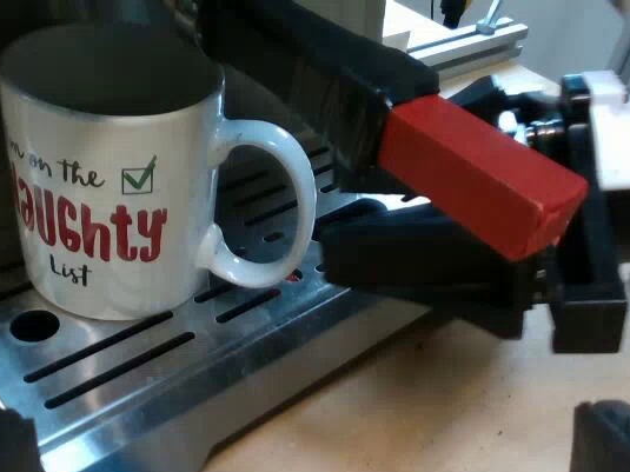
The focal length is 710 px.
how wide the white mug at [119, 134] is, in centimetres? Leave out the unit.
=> 10.6
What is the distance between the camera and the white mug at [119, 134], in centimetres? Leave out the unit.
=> 23.8
